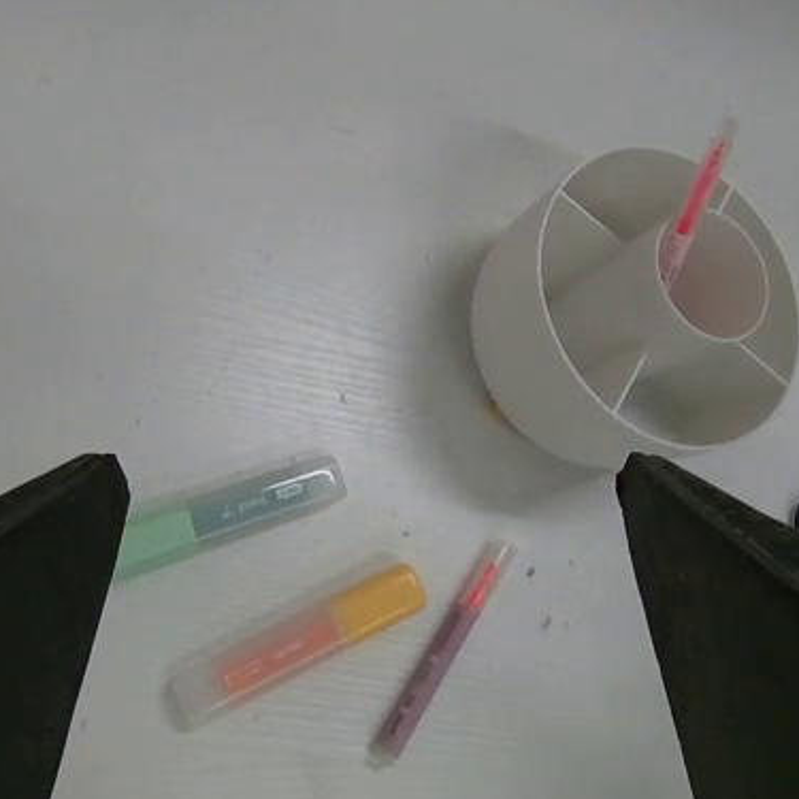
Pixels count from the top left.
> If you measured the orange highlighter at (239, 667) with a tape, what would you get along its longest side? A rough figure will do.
It's about 118 millimeters long.
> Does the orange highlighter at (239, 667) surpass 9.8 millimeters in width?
Yep
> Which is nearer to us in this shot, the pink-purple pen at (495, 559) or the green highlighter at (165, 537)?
That would be the green highlighter.
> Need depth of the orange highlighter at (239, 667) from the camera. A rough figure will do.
I'd estimate 354 millimeters.
